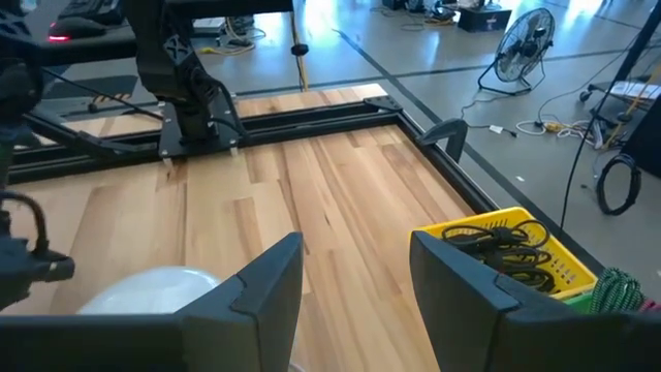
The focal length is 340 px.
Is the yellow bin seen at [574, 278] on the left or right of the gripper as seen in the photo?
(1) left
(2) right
2
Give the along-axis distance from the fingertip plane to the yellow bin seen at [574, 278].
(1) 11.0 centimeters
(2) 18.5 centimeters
2
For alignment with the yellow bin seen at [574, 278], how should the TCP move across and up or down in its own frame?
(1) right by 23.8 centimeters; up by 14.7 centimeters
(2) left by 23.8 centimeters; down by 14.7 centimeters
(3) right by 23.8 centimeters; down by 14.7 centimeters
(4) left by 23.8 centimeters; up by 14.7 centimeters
3
